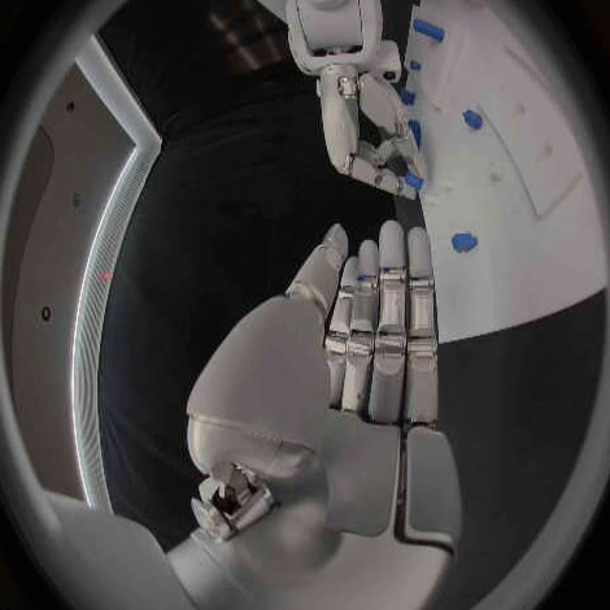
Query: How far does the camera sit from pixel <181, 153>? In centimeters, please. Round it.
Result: Roughly 95 centimeters.
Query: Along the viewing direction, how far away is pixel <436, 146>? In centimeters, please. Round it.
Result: Roughly 15 centimeters from the viewpoint.
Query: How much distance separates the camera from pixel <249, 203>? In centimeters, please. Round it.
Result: Roughly 73 centimeters from the viewpoint.
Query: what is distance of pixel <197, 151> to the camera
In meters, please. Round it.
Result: Somewhere near 0.92 meters.
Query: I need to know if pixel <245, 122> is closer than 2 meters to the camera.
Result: Yes
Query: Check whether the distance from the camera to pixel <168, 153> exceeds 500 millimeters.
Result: Yes
